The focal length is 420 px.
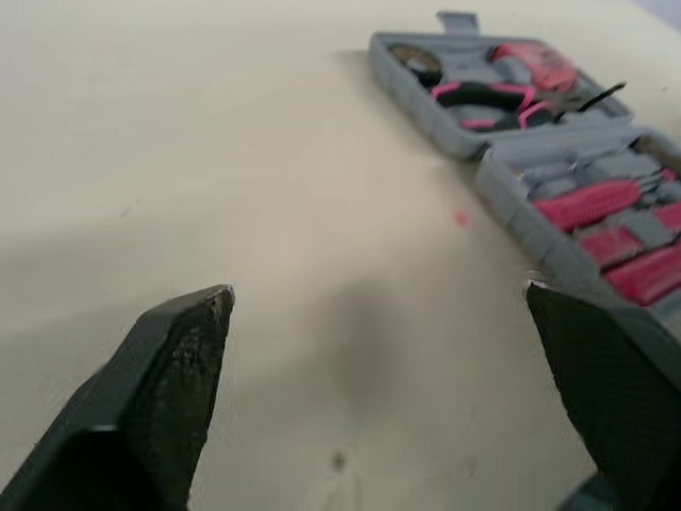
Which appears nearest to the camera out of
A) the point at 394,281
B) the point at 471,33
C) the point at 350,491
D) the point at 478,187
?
the point at 350,491

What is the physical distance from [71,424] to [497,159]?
0.699ft

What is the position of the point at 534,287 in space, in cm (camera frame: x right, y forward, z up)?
(4.6, 10.0, -0.8)

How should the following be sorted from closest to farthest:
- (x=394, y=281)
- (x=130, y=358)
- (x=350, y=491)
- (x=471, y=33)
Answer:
(x=130, y=358), (x=350, y=491), (x=394, y=281), (x=471, y=33)

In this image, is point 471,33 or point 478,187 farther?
point 471,33

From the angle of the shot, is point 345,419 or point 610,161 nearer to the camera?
point 345,419

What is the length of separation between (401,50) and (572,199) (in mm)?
144

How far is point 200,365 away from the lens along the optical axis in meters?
0.077

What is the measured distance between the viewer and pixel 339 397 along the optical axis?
135mm

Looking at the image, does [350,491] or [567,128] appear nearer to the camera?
[350,491]

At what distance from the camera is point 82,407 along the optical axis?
56 mm

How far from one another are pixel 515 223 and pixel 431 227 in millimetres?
48

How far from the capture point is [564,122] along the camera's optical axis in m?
0.272

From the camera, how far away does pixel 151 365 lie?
0.200 feet

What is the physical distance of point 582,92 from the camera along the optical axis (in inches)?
12.54

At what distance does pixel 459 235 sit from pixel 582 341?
0.406 ft

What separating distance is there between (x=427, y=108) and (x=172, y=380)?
220 mm

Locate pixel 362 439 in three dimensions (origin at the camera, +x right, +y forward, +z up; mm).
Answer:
(6, 130, -57)

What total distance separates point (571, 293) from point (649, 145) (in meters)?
0.288

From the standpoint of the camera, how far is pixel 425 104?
9.56 inches

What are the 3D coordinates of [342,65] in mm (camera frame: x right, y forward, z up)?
(-1, 257, 118)

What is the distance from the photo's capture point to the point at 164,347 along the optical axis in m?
0.065

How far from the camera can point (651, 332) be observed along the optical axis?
6.6cm
